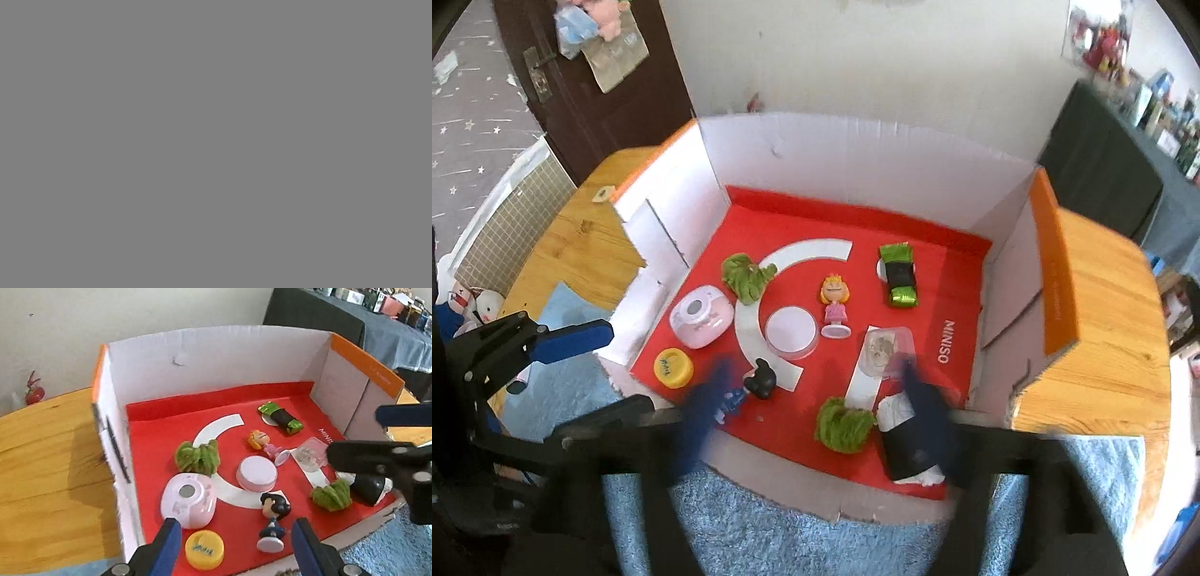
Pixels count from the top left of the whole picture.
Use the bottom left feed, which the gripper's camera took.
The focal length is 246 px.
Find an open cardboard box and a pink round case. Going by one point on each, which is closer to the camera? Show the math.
Open cardboard box: at (216, 363), depth ≈ 28.9 cm
Pink round case: at (190, 503), depth ≈ 21.3 cm
Depths: 21.3 < 28.9
Answer: pink round case
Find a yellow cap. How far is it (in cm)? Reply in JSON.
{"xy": [204, 549], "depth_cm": 18.7}
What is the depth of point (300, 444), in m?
0.314
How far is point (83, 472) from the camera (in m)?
0.261
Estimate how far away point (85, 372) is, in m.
1.093
